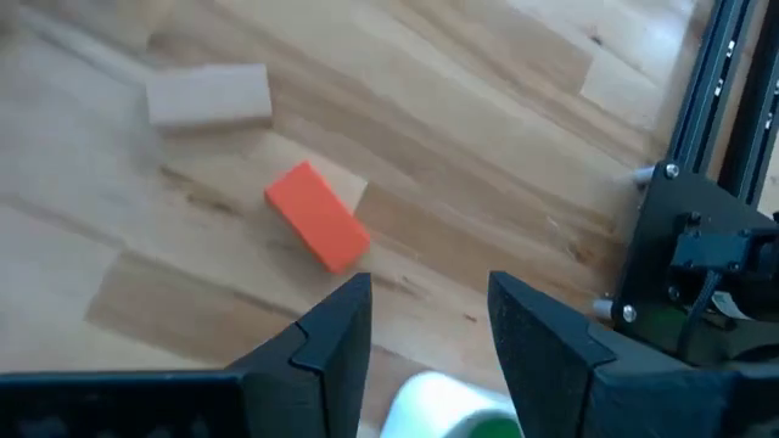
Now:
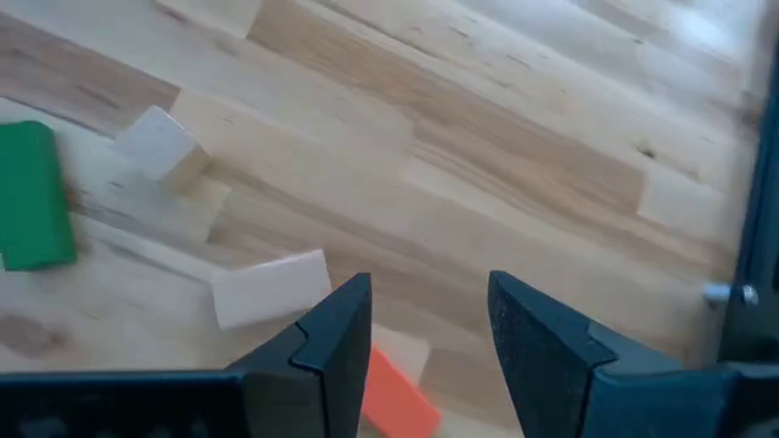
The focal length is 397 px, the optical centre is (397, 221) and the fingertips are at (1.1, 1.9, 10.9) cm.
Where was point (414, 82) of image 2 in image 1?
out of view
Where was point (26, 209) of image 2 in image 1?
out of view
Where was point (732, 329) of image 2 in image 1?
[649, 203]
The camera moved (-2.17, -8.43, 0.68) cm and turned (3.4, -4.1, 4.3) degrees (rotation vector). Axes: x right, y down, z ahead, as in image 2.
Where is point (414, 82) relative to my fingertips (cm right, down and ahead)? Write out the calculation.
In image 1: out of view, so can't triangulate
Estimated depth ≈ 26.4 cm
Right of the camera = (x − centre x) × depth / focal length = (414 − 397) × 26.4 / 397 = 1.1 cm
Down from the camera = (y − centre y) × depth / focal length = (82 − 221) × 26.4 / 397 = -9.2 cm
Offset = (right, down, depth) − fingertips = (1.1, -9.2, 26.4) − (1.1, 1.9, 10.9) = (0.0, -11.1, 15.5) cm
Between the fingers? no
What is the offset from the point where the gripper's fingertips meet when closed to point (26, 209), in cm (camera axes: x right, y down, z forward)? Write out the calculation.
In image 1: out of view, so can't triangulate
Estimated depth ≈ 19.5 cm
Right of the camera ≈ -18.5 cm
Down from the camera ≈ -0.6 cm
Offset = (right, down, depth) − fingertips = (-18.5, -0.6, 19.5) − (1.1, 1.9, 10.9) = (-19.6, -2.5, 8.6) cm
Between the fingers? no
